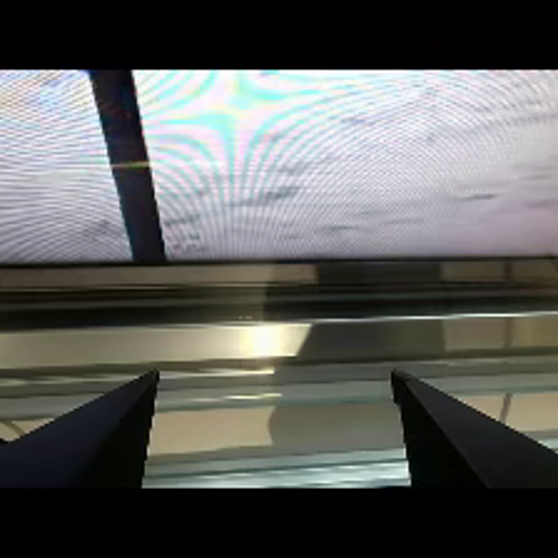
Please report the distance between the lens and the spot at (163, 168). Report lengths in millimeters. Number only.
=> 221
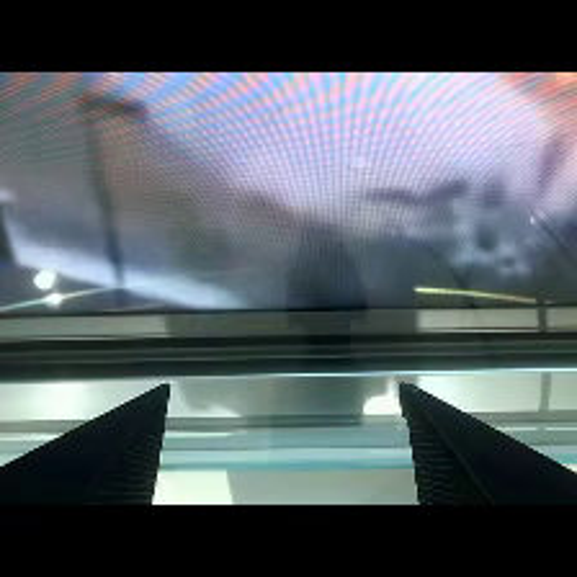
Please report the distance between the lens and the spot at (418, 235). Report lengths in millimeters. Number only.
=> 246
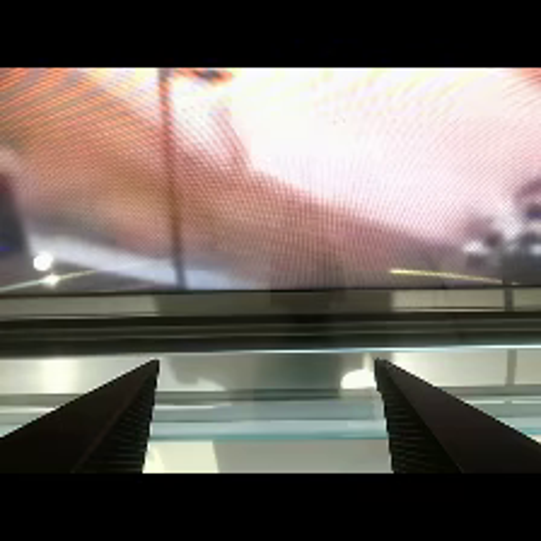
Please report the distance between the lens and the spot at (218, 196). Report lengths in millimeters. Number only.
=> 245
